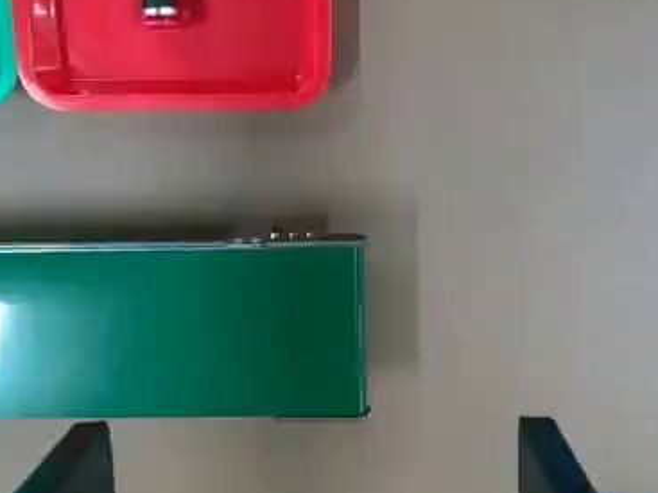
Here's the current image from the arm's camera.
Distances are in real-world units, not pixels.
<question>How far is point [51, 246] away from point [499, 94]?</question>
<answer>Just about 40.1cm.</answer>
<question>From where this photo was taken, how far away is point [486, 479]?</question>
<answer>Close to 69.8cm.</answer>
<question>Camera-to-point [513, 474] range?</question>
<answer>That's 69.5cm.</answer>
